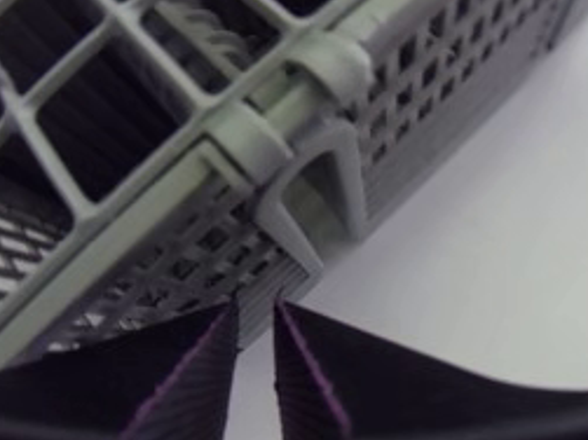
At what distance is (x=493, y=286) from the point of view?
0.160m

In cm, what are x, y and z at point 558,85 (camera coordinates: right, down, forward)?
(9.7, -4.7, 17.2)

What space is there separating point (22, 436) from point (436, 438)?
0.034 meters

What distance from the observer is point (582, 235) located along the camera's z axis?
0.159m

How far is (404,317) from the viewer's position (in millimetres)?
163

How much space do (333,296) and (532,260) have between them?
0.066 m

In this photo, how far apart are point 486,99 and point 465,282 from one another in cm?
5.8

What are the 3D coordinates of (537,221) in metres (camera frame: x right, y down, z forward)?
(0.080, 0.002, 0.162)

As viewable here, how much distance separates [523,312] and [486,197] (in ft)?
0.130

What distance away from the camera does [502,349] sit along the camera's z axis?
0.155 m

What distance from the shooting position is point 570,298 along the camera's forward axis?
155 mm

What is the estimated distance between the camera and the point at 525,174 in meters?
0.167

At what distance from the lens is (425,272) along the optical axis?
16.5 cm

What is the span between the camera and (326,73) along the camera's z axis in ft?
0.238

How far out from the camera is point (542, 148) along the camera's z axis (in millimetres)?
168

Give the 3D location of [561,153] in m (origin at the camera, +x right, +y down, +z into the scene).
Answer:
(0.092, -0.021, 0.166)
